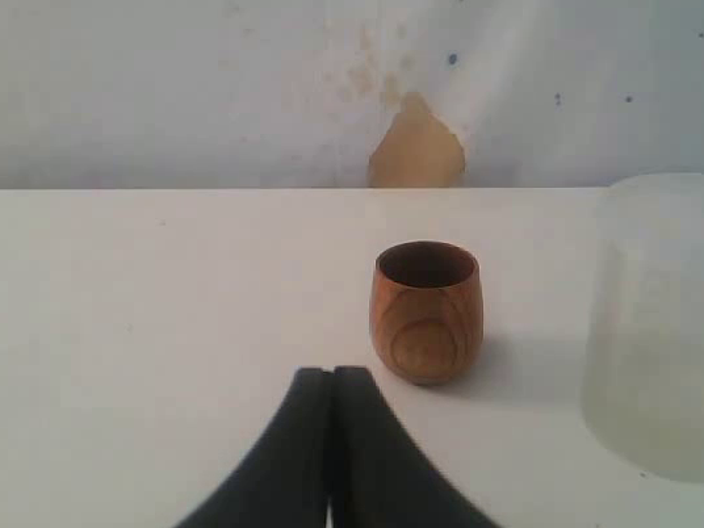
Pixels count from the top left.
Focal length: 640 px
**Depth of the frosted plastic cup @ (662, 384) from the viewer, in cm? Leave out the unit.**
33.9

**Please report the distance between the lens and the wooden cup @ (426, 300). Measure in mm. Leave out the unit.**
394

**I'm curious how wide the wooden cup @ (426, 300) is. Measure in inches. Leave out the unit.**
2.8

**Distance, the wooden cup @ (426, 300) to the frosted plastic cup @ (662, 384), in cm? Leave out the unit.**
13.1

